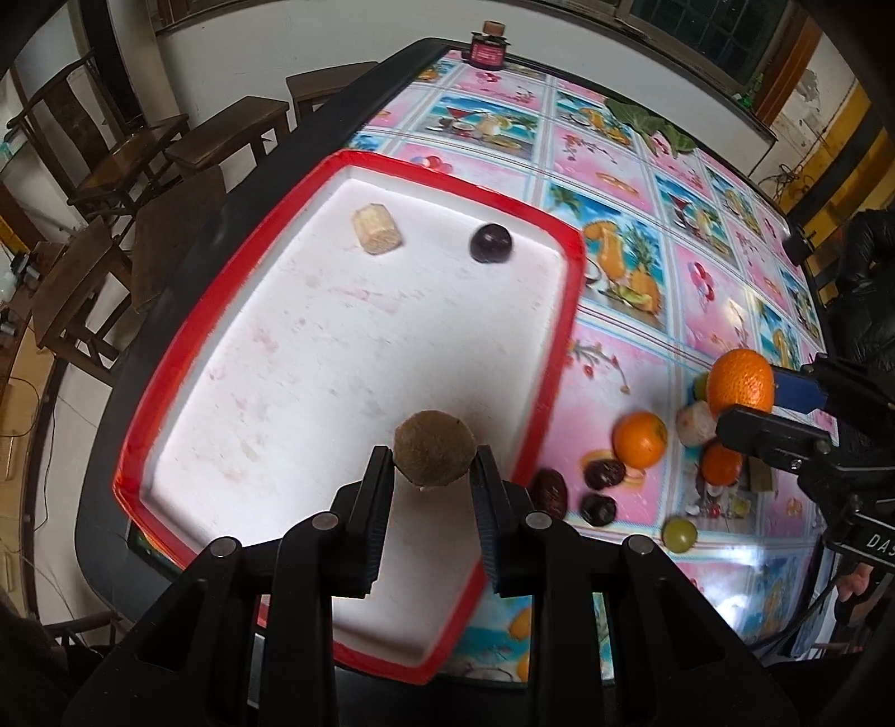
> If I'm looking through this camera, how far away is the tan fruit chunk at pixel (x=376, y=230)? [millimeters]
About 204mm.
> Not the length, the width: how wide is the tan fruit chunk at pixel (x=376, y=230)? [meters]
About 0.026m.
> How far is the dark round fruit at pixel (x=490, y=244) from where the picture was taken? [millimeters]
About 216mm.
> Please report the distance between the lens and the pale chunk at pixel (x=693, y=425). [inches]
About 7.4in.
